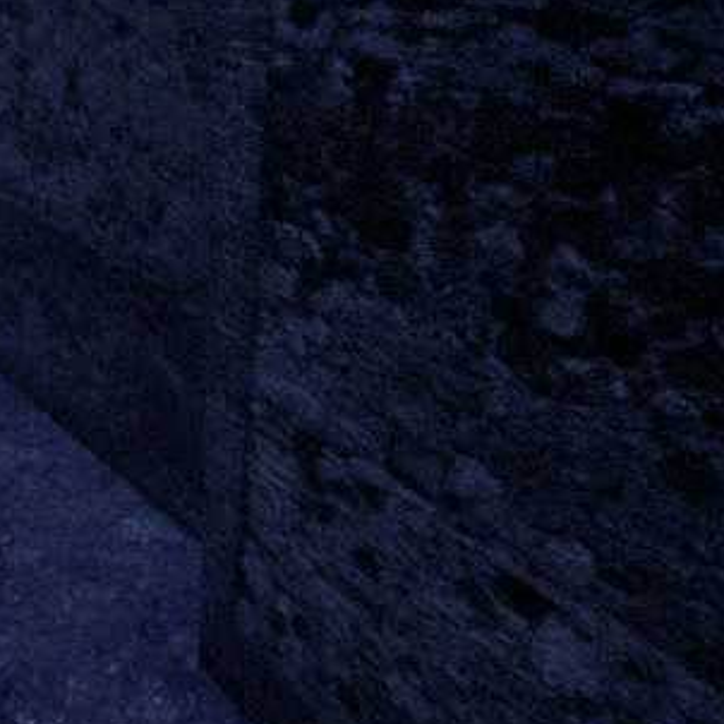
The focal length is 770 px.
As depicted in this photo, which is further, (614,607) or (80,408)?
(80,408)

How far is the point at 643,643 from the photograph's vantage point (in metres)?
3.03

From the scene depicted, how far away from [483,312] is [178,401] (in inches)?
190

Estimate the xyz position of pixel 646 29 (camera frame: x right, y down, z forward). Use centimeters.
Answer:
(89, -105, 243)

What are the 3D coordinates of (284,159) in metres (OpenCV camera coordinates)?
(-0.39, -1.01, 3.75)

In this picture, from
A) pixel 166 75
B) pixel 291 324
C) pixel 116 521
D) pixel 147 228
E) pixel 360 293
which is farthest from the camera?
pixel 116 521

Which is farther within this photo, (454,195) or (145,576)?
(145,576)

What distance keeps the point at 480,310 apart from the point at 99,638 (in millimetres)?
4434

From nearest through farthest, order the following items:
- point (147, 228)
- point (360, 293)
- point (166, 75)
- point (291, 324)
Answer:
point (360, 293) → point (291, 324) → point (166, 75) → point (147, 228)

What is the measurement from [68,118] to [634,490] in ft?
18.7

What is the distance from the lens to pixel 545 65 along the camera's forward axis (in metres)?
2.69

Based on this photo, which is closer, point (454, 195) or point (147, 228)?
point (454, 195)

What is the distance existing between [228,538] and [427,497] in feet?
6.26

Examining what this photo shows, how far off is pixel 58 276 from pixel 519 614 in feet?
19.2

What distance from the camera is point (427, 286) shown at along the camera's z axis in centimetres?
332

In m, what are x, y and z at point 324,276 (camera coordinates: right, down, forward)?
(-0.19, -0.43, 3.76)

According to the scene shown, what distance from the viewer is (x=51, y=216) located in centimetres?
724

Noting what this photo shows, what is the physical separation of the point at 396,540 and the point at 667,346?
5.81 ft

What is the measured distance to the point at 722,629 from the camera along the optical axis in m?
2.79

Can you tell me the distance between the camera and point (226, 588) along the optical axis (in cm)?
524

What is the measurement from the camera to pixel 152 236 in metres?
6.13

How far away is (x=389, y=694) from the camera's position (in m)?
4.23

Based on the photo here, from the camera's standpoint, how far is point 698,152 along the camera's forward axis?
2.42 metres
